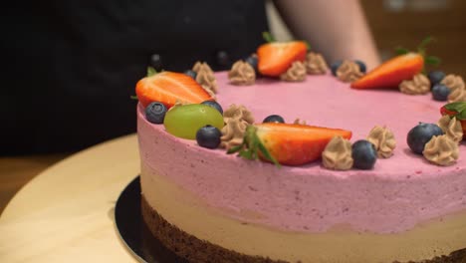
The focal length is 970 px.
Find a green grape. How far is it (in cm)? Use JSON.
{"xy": [191, 120], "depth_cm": 50.5}
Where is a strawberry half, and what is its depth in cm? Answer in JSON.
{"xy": [286, 142], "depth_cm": 47.0}
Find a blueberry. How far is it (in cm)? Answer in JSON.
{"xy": [422, 135], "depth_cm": 49.8}
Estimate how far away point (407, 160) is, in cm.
49.2
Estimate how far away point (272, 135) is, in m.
0.471
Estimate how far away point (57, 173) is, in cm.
64.6
